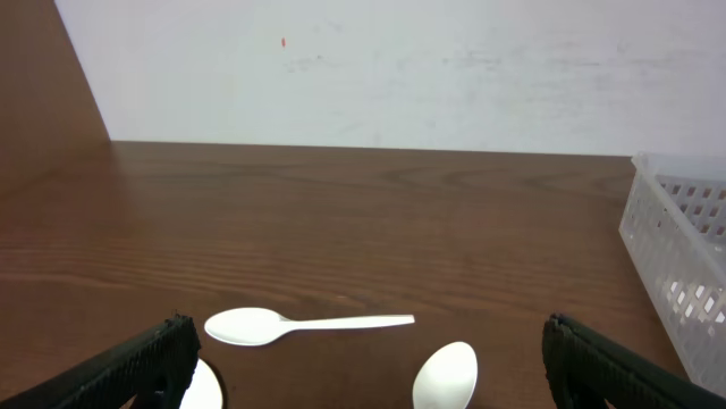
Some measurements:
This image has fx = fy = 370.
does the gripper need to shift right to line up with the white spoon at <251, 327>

no

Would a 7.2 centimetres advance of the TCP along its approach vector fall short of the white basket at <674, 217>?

yes

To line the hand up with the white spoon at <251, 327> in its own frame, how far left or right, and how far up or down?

left: 0.091 metres / down: 0.147 metres

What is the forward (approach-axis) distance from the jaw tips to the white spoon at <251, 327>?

approximately 0.151 metres

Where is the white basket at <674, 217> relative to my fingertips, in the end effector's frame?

right: 0.238 metres / down: 0.060 metres / forward: 0.178 metres

